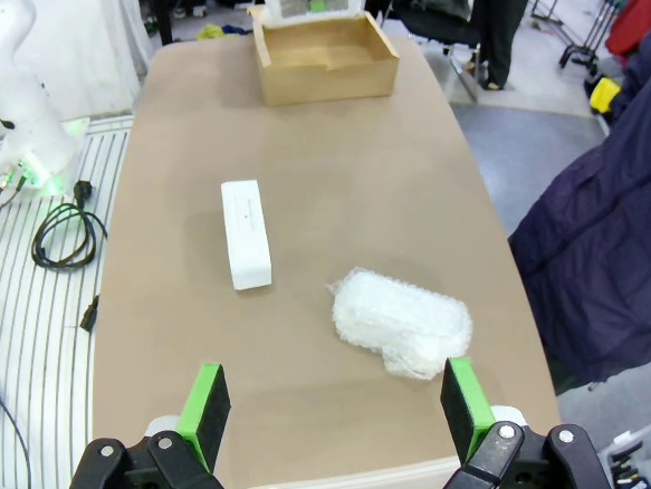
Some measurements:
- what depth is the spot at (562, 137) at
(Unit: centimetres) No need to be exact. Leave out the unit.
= 215
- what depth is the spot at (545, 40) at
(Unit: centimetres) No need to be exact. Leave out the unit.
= 287
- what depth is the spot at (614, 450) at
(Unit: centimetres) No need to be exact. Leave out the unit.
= 113
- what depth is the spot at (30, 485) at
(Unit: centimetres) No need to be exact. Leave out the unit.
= 44
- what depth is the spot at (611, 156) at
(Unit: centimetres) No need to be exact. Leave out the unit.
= 49
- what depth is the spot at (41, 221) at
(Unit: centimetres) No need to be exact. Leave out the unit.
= 70
